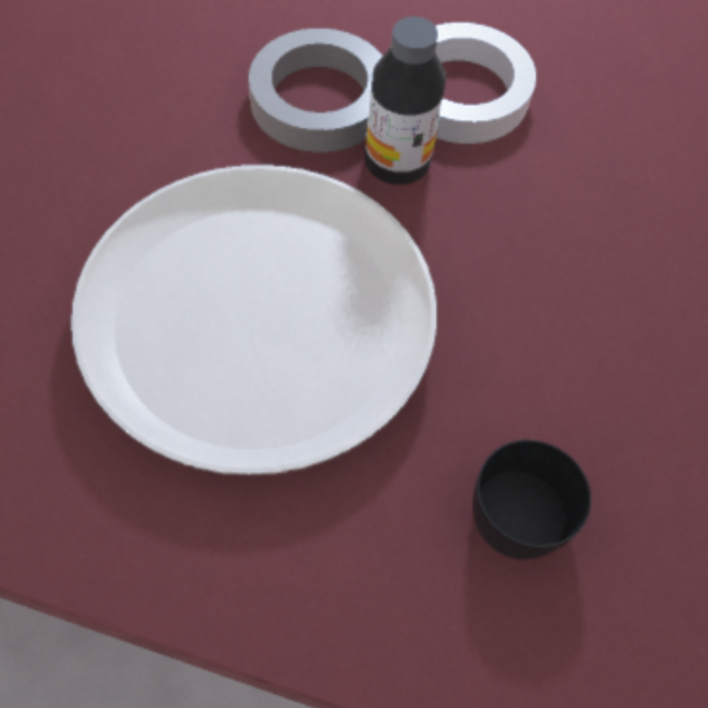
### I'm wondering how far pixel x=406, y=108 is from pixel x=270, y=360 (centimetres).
around 19.5 centimetres

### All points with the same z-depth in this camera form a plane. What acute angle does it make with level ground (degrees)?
around 30°

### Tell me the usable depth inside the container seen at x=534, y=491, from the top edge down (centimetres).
around 3.8 centimetres

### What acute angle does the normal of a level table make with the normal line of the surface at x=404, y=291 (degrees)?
around 30°

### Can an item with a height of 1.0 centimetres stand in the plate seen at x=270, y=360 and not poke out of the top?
yes

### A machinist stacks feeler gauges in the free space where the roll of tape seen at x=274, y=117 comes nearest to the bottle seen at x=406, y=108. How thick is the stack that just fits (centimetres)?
around 0.6 centimetres

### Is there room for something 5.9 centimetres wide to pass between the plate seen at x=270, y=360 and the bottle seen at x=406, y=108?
no

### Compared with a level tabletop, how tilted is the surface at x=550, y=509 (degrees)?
around 1°

